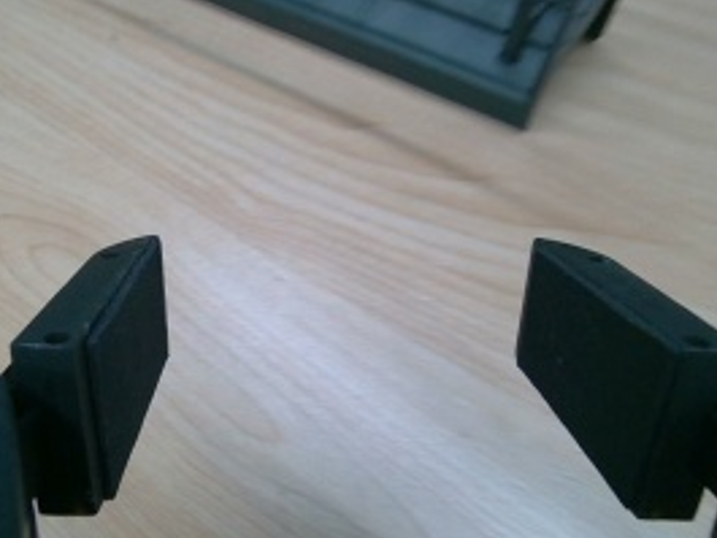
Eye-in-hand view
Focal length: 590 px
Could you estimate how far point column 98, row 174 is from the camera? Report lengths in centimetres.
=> Roughly 20.6 centimetres from the viewpoint.
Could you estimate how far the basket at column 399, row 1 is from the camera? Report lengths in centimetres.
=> Roughly 26.4 centimetres from the viewpoint.
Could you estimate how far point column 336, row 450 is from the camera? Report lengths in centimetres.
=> Roughly 15.0 centimetres from the viewpoint.
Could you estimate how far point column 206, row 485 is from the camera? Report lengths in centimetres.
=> Roughly 14.0 centimetres from the viewpoint.
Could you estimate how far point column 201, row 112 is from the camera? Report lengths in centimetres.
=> Roughly 23.5 centimetres from the viewpoint.
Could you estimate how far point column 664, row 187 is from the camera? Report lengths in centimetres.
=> Roughly 23.1 centimetres from the viewpoint.
